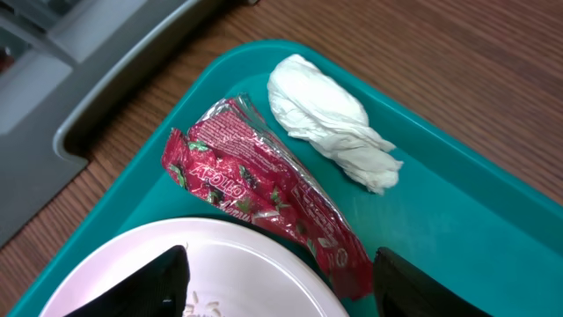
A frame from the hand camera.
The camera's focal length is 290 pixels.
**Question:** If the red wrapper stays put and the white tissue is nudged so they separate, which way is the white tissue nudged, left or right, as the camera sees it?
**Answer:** Right.

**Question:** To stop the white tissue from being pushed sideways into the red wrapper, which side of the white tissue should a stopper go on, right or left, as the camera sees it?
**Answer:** Left.

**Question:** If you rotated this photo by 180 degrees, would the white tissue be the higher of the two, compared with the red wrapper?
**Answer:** No.

